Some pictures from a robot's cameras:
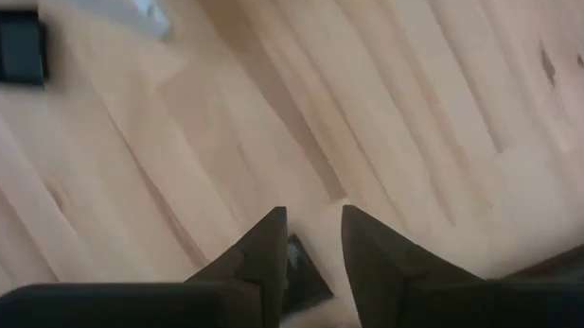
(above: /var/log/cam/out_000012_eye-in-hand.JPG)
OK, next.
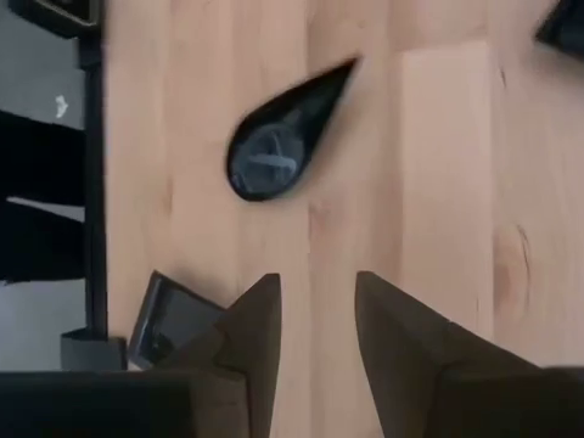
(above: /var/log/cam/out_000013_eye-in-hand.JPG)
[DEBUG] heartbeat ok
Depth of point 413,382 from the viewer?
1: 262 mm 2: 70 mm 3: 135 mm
2
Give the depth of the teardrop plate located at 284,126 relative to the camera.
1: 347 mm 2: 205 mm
2
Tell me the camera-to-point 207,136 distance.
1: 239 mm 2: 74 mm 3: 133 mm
1
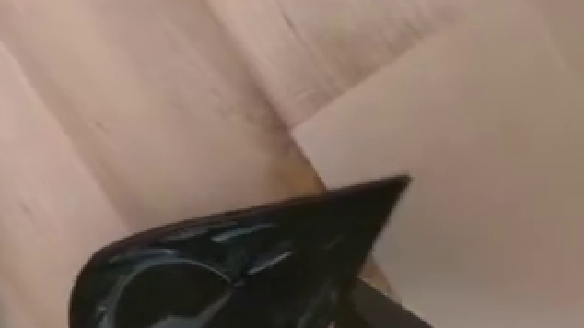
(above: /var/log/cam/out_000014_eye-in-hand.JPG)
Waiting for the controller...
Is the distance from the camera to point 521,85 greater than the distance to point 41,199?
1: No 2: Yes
1
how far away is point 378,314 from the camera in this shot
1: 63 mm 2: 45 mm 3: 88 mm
3
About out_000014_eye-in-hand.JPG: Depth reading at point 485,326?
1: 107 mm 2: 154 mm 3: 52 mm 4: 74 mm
1
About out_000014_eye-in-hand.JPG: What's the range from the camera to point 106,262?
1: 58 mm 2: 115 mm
2
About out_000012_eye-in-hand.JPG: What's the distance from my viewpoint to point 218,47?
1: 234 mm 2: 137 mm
1
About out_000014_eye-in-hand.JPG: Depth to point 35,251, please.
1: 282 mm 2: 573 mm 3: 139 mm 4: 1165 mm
3
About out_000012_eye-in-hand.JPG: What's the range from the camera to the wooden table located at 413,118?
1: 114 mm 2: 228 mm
2
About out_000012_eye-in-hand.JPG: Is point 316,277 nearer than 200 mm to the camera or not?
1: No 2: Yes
1
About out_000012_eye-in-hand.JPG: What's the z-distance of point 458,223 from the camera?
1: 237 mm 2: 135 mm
1
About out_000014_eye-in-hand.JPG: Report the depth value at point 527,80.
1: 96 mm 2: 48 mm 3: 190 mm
1
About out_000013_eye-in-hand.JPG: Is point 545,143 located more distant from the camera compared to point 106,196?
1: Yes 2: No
2
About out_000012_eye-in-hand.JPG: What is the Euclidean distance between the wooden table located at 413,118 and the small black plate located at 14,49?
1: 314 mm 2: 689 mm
1
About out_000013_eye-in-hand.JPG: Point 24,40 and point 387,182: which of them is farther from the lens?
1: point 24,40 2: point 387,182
1
